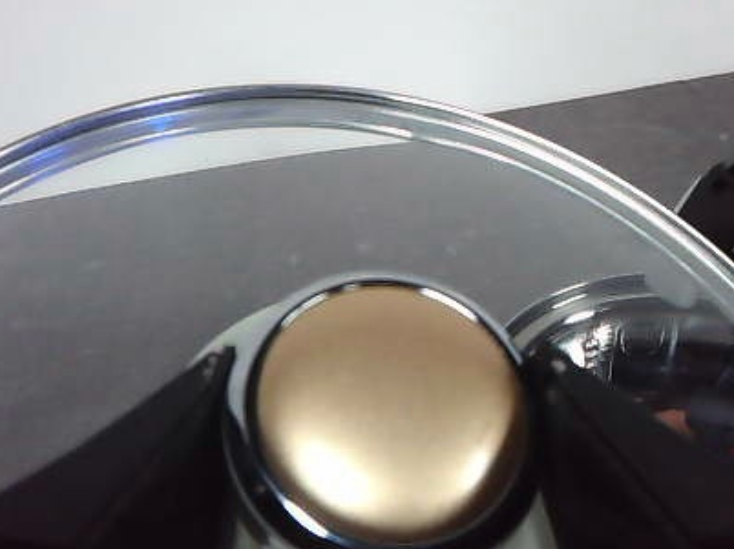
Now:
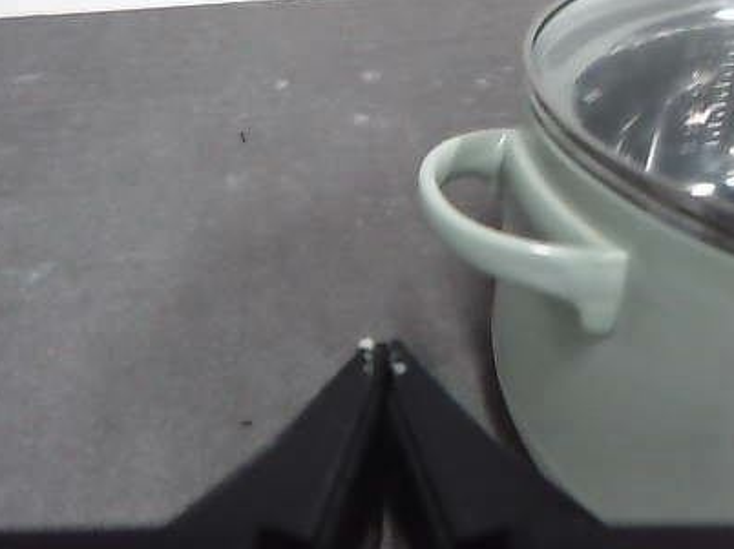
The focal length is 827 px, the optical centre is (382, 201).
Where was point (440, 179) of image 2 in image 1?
hidden
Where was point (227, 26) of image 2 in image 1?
[244, 192]
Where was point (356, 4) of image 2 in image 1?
[349, 157]
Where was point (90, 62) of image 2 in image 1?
[139, 244]
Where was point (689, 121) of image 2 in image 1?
hidden
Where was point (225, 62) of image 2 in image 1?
[247, 238]
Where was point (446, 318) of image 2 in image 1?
hidden
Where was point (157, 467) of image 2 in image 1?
out of view
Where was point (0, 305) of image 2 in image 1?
hidden
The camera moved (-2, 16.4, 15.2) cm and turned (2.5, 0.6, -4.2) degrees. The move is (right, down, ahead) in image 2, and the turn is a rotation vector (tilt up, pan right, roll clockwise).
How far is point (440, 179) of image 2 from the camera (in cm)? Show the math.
Match in image 1: hidden, so can't triangulate
Depth ≈ 23.8 cm
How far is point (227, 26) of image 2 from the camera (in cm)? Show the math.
Match in image 1: (244, 192)
Lens distortion: small
Corrected for the turn = (244, 192) rotated by (-2.5, -0.6, 4.2) degrees = (235, 218)
Parallax in y = 218 - 26 = 192 px
Pixels from centre = 218 - 201 = 17 px
Depth = (focal length · move down - pixels from centre · move ahead) / parallax = (827 · 16.4 - 17 · 15.2) / 192 = (13562.8 - 258.4) / 192 = 13304.4 / 192 = 69.3 cm
